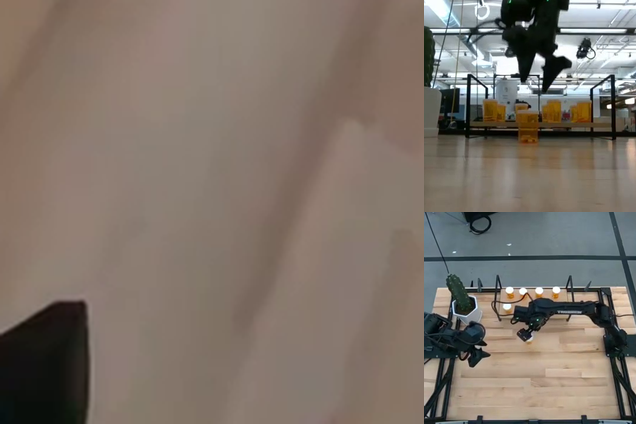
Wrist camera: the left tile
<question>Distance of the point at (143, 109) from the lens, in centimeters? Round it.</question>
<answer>40cm</answer>
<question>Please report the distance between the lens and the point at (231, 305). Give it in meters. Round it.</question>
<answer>0.39m</answer>
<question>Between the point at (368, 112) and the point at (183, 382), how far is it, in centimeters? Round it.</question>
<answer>16cm</answer>
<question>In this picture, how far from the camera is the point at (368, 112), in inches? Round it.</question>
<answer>17in</answer>
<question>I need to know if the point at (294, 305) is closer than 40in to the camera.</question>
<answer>Yes</answer>
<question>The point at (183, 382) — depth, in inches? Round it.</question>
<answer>15in</answer>
